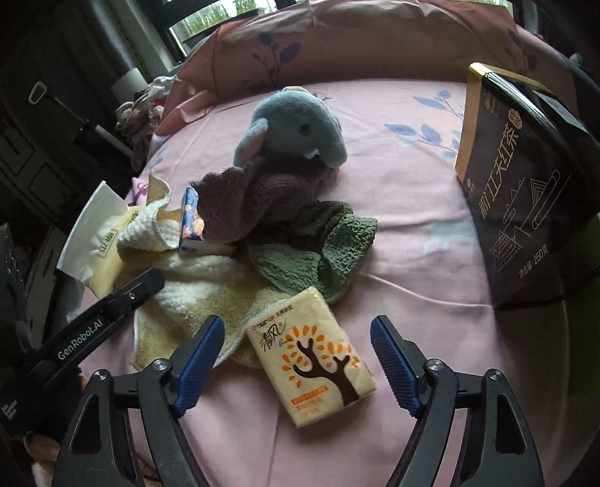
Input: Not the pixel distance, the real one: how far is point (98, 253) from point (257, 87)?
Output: about 49.4 centimetres
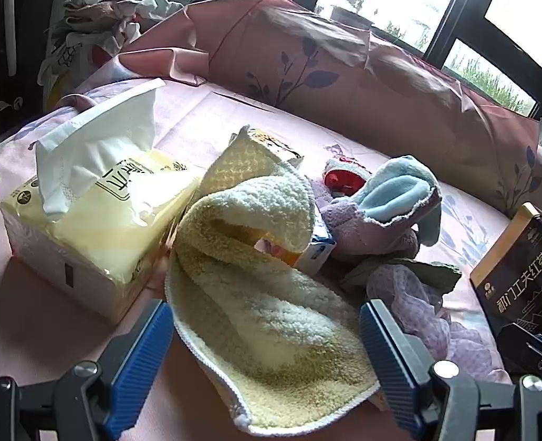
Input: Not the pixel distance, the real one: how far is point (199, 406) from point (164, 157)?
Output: about 16.3 centimetres
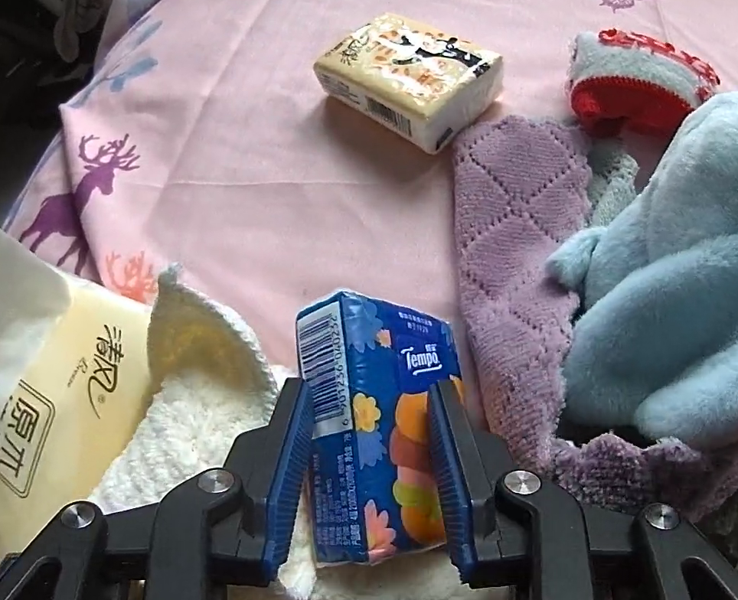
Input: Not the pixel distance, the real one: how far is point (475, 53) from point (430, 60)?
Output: about 2.0 centimetres
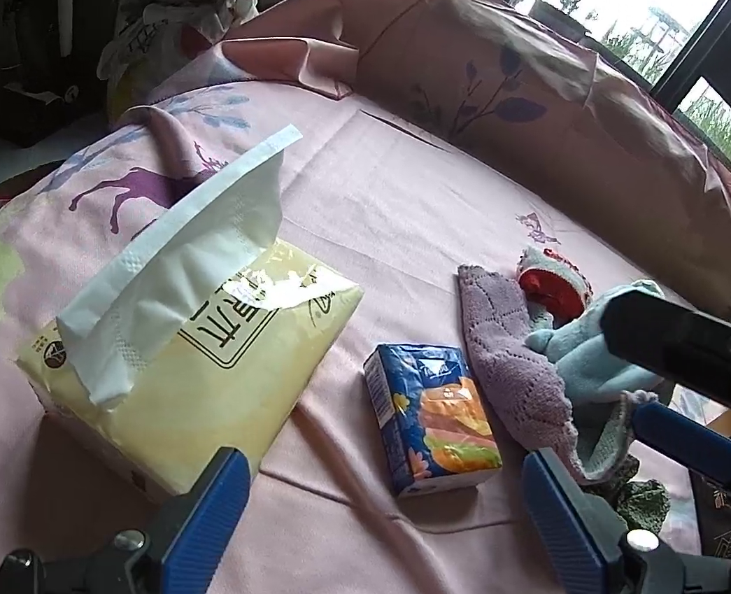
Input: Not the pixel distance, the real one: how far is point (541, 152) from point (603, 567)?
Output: about 54.4 centimetres
